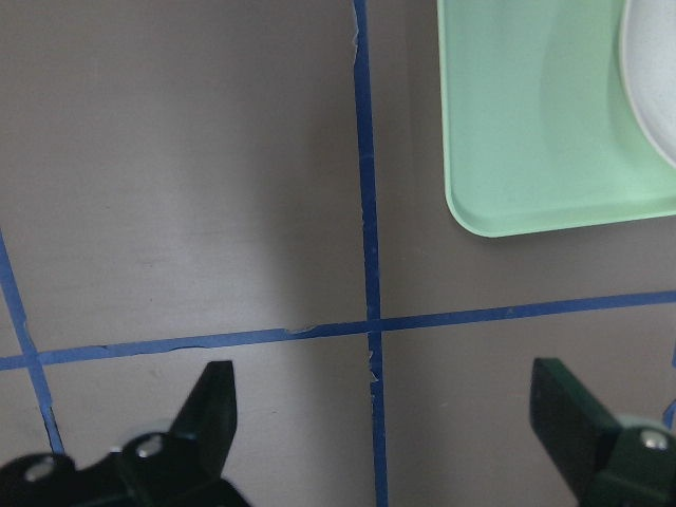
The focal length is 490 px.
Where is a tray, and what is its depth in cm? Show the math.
Location: (547, 152)
Edges: (442, 119), (631, 111)
Apparent span = √((631 − 442)² + (119 − 111)²) = 189 px
True span ≈ 12.8 cm
Distance from the camera = focal length × true span ÷ apparent span = 490 × 12.8 ÷ 189 = 33.2 cm
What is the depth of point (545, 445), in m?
0.134
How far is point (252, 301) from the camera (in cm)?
34.3
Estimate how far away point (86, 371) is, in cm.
34.8
